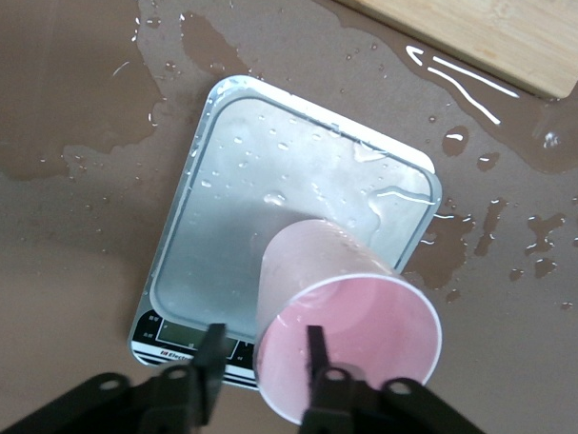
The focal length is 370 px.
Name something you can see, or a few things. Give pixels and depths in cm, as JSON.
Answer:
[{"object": "pink cup", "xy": [348, 335], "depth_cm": 19.8}]

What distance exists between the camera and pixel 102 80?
20.9 cm

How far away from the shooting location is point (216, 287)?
22.1 cm

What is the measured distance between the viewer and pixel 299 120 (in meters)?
0.193

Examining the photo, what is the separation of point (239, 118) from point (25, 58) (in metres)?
0.125

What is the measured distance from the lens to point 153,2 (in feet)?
0.653

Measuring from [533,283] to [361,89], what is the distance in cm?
21.4

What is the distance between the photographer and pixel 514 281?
29.3 cm

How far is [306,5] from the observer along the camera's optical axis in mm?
208

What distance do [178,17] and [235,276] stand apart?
14.9 centimetres

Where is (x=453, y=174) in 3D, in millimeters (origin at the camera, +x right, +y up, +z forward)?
(114, 29, 255)

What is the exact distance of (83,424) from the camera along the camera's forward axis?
9.4 centimetres

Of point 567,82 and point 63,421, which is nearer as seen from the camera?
point 63,421

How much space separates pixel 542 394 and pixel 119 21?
1.485ft

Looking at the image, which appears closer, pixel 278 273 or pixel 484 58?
pixel 278 273

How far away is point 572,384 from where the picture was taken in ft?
1.129

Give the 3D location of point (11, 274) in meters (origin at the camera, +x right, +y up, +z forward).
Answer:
(-0.184, -0.038, 0.242)

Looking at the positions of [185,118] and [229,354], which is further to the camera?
[229,354]
